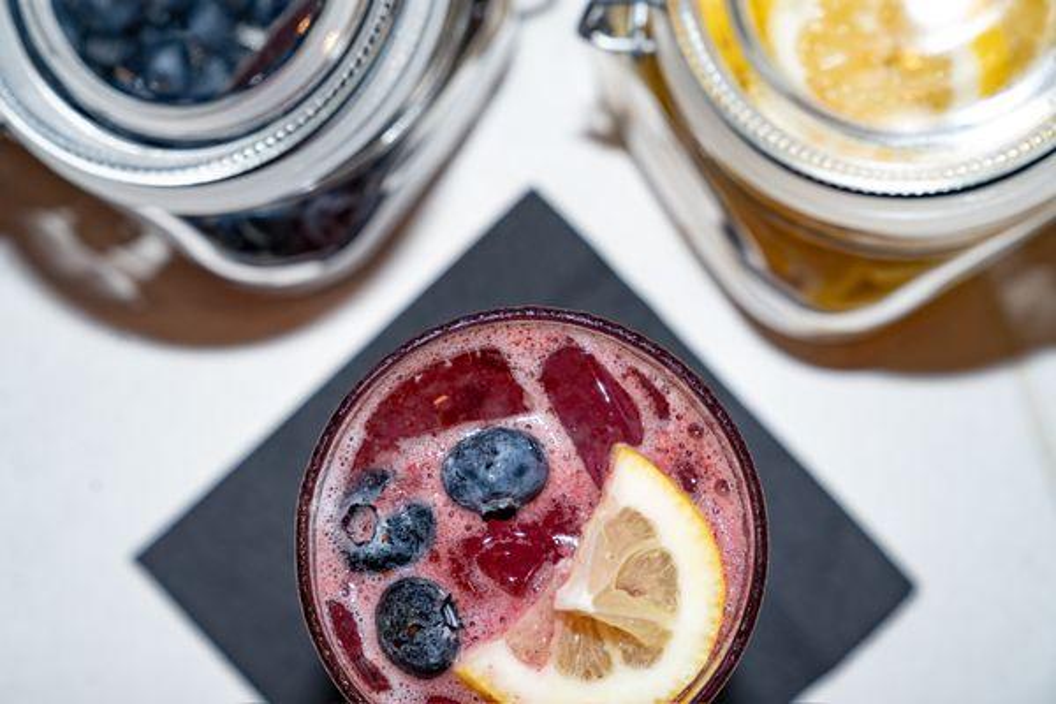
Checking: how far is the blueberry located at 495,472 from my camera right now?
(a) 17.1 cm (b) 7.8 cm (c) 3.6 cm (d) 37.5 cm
(d) 37.5 cm

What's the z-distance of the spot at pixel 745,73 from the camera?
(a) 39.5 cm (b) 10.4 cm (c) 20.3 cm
(a) 39.5 cm

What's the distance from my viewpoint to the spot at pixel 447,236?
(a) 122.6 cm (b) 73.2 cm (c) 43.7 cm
(c) 43.7 cm

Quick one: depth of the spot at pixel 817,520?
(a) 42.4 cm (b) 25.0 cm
(a) 42.4 cm

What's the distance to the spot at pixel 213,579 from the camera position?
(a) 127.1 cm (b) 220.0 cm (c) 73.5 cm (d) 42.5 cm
(d) 42.5 cm

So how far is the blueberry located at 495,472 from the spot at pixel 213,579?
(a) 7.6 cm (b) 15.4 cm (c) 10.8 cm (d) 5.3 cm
(a) 7.6 cm

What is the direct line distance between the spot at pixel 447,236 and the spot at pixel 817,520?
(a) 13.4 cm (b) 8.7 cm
(b) 8.7 cm

